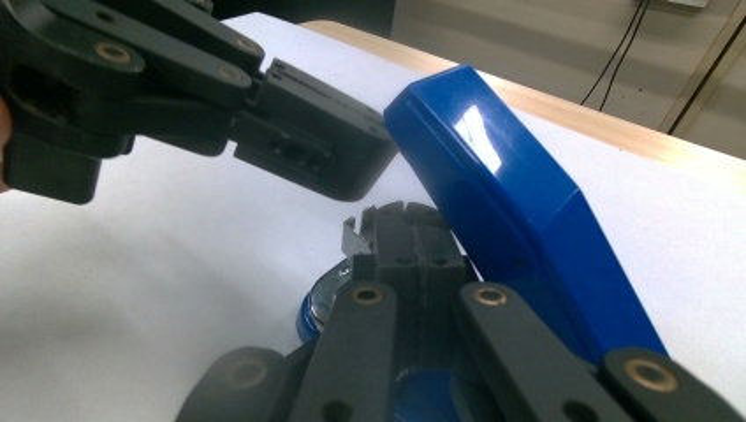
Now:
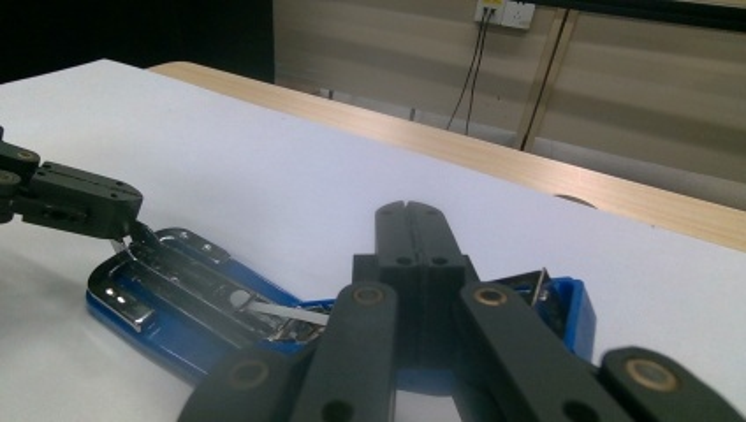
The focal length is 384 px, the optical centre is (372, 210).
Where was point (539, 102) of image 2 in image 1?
[693, 100]
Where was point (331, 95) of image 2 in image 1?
hidden
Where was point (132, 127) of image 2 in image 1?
hidden
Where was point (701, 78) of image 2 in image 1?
out of view
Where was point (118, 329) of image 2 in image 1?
hidden
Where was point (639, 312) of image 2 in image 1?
out of view
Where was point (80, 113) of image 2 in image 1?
hidden
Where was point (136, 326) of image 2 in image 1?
hidden
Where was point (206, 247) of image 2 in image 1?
hidden
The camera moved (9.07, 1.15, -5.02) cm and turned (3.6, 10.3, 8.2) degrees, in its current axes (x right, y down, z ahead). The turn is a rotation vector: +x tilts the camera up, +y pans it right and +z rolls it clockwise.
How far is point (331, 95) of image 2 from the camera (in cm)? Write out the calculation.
Same point in image 1: hidden, so can't triangulate
Depth ≈ 155.8 cm
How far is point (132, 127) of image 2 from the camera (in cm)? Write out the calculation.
Same point in image 1: hidden, so can't triangulate
Depth ≈ 33.2 cm
